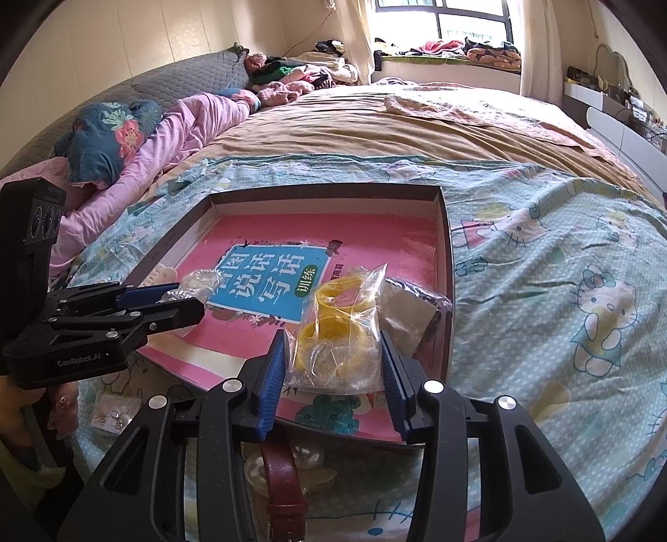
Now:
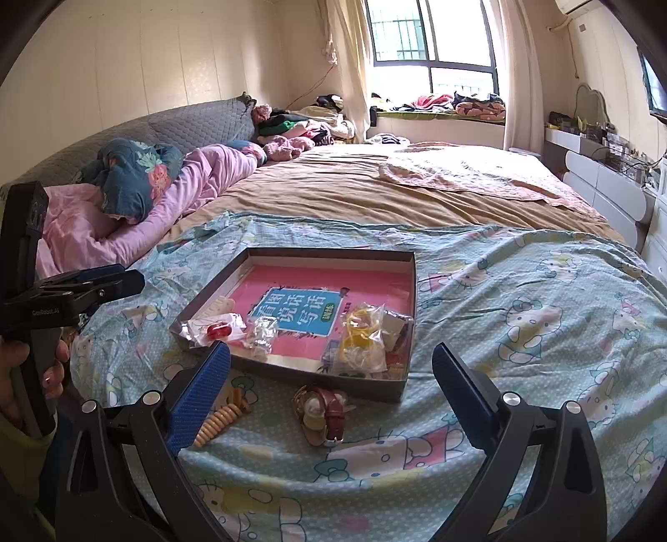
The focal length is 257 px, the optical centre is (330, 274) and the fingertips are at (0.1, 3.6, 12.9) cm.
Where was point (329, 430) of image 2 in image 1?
[277, 533]
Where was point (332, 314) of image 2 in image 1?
[313, 285]
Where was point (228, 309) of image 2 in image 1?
[166, 280]
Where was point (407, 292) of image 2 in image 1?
[432, 248]
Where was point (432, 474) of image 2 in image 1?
out of view
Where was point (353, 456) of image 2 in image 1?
out of view
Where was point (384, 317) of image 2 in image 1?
[393, 293]
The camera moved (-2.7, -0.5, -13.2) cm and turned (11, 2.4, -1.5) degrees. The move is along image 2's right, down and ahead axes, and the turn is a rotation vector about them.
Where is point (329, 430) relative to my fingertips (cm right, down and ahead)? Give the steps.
In image 1: (277, 533)
Lens distortion: too large to triangulate
Depth by eye ≈ 17.3 cm
Right of the camera ≈ -0.1 cm
Down from the camera ≈ 12.2 cm
From the fingertips = (right, down, depth) − fingertips = (-0.1, 12.2, 17.3) − (0.1, 3.6, 12.9) = (-0.2, 8.6, 4.4) cm
Between the fingers? no
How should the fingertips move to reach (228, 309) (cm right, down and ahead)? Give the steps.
In image 1: (166, 280)
Lens distortion: too large to triangulate
Depth by eye ≈ 33.0 cm
Right of the camera ≈ -14.1 cm
Down from the camera ≈ 4.8 cm
From the fingertips = (right, down, depth) − fingertips = (-14.1, 4.8, 33.0) − (0.1, 3.6, 12.9) = (-14.2, 1.2, 20.1) cm
Between the fingers? no
